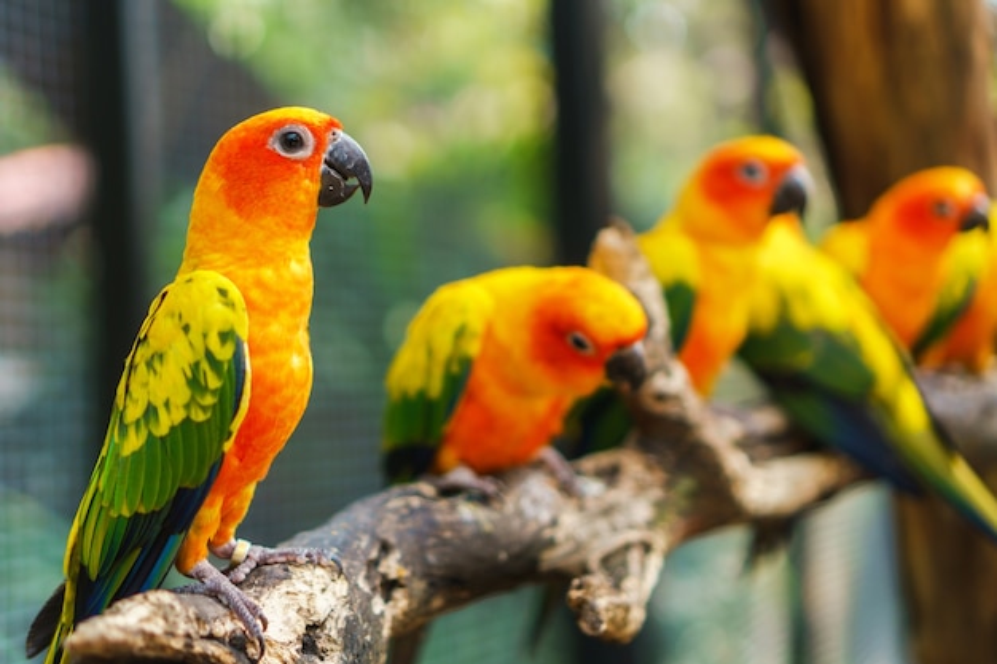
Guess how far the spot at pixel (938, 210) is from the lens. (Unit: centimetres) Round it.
About 58 centimetres.

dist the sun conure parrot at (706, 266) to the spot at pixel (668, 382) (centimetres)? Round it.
~9 centimetres

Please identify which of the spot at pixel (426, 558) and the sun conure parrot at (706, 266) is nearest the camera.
The closer one is the spot at pixel (426, 558).

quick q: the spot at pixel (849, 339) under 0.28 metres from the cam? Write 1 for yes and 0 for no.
0

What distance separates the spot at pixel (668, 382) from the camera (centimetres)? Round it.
Roughly 48 centimetres.

